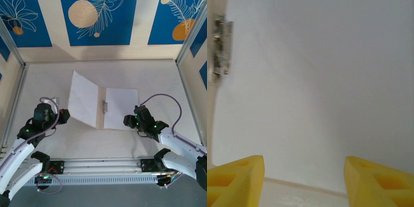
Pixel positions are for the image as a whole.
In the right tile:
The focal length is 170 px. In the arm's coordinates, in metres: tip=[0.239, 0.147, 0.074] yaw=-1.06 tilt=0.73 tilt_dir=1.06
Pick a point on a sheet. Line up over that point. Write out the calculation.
Sheet: at (315, 86)
Spot straight below the gripper: (333, 150)
Offset right in the picture ~ -0.016 m
Offset up in the picture ~ 0.059 m
Picture right, in the arm's axes = (cos(yaw), sin(yaw)) = (cos(-1.06), sin(-1.06)) = (0.489, -0.872)
Picture up, in the arm's axes = (-sin(yaw), cos(yaw)) = (0.872, 0.489)
Move = offset right * picture right + offset up * picture up = -0.016 * (0.489, -0.872) + 0.059 * (0.872, 0.489) = (0.044, 0.043) m
Goal = tip + move = (0.239, 0.147) + (0.044, 0.043) = (0.283, 0.190) m
Distance to move = sqrt(0.044**2 + 0.043**2) = 0.062 m
Lined up before moving (within 0.02 m)? 0.062 >= 0.02, so no
